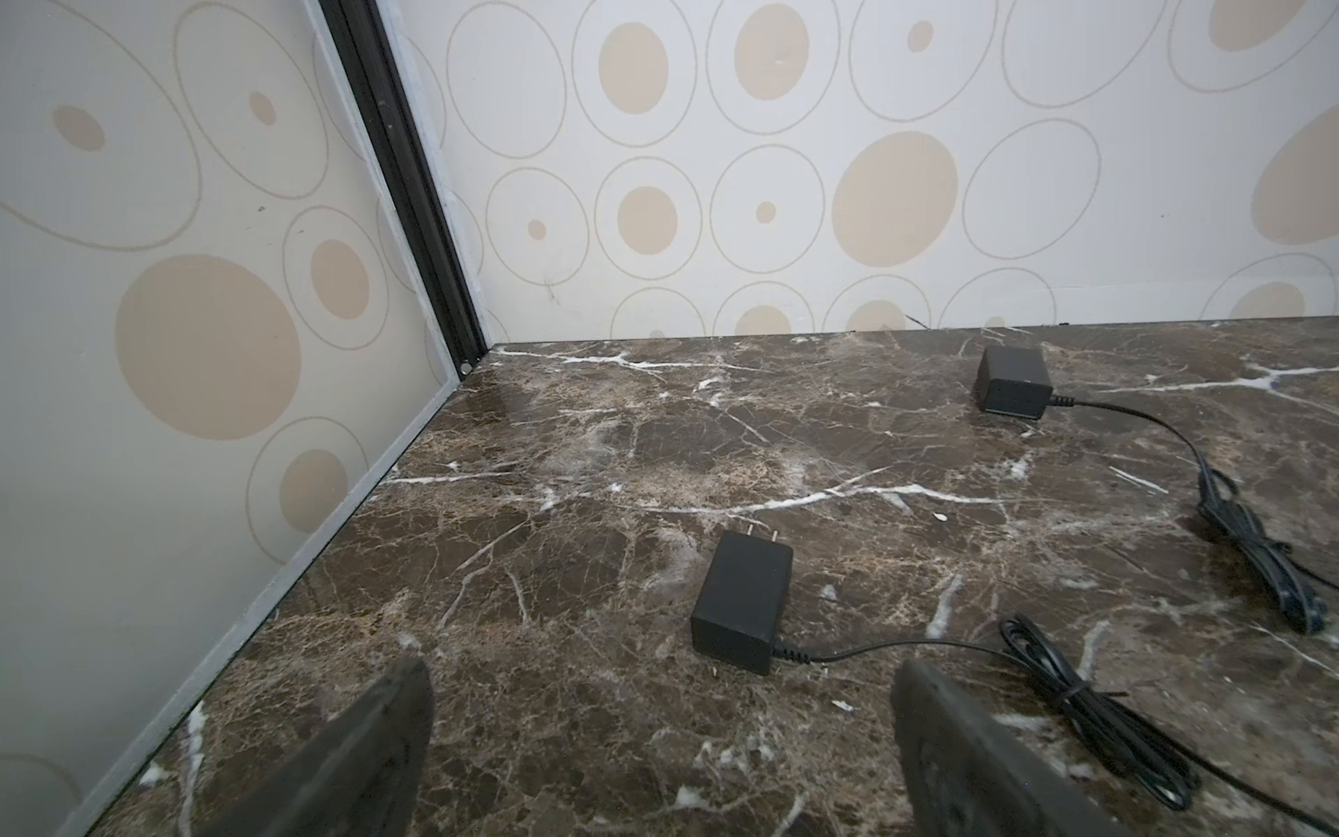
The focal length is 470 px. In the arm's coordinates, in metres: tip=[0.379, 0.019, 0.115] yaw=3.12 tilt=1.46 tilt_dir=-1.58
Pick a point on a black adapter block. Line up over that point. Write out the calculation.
Black adapter block: pixel (736, 612)
Where the gripper would land: below the picture
Offset right in the picture: about 0.026 m
Offset up in the picture: about 0.074 m
Picture right, in the arm's axes = (cos(yaw), sin(yaw)) = (cos(3.12), sin(3.12)) = (-1.000, 0.022)
Picture up, in the arm's axes = (-sin(yaw), cos(yaw)) = (-0.022, -1.000)
Move = offset right * picture right + offset up * picture up = 0.026 * (-1.000, 0.022) + 0.074 * (-0.022, -1.000) = (-0.028, -0.073) m
Goal = tip + move = (0.379, 0.019) + (-0.028, -0.073) = (0.351, -0.054) m
Length of the move = sqrt((-0.028)^2 + (-0.073)^2) = 0.078 m
Lined up before the move (within 0.02 m)? 0.078 >= 0.02, so no
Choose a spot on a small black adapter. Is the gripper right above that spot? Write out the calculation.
Small black adapter: pixel (1011, 390)
Where the gripper would land: below the picture
Offset right in the picture: about 0.228 m
Offset up in the picture: about 0.216 m
Picture right, in the arm's axes = (cos(yaw), sin(yaw)) = (cos(3.12), sin(3.12)) = (-1.000, 0.022)
Picture up, in the arm's axes = (-sin(yaw), cos(yaw)) = (-0.022, -1.000)
Move = offset right * picture right + offset up * picture up = 0.228 * (-1.000, 0.022) + 0.216 * (-0.022, -1.000) = (-0.233, -0.211) m
Goal = tip + move = (0.379, 0.019) + (-0.233, -0.211) = (0.146, -0.192) m
Length of the move = sqrt((-0.233)^2 + (-0.211)^2) = 0.314 m
Lined up (within 0.02 m)? 0.314 >= 0.02, so no
